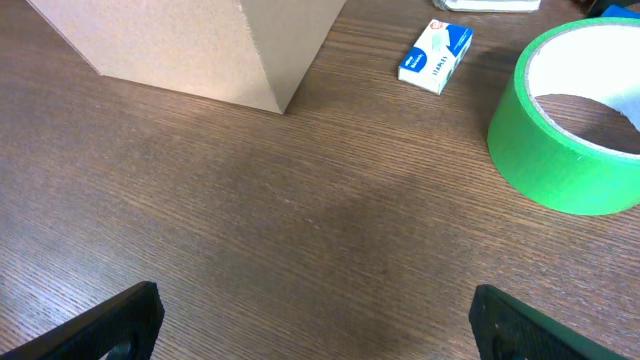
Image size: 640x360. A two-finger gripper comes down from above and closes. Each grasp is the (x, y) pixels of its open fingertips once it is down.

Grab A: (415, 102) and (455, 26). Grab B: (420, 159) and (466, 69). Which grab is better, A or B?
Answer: A

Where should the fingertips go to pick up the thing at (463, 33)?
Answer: [[401, 50], [472, 72]]

